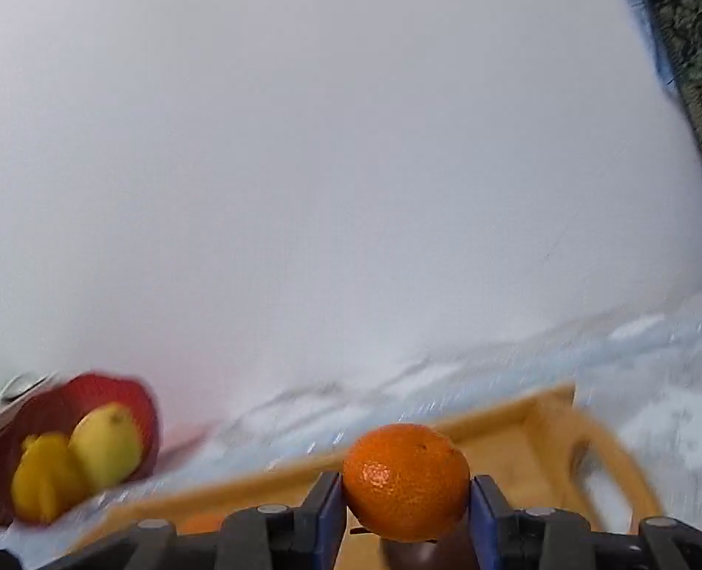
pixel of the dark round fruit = (x=433, y=565)
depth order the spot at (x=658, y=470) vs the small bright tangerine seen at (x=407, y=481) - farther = The spot at (x=658, y=470).
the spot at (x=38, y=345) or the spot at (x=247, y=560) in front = The spot at (x=247, y=560).
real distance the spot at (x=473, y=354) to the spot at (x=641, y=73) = 0.411 metres.
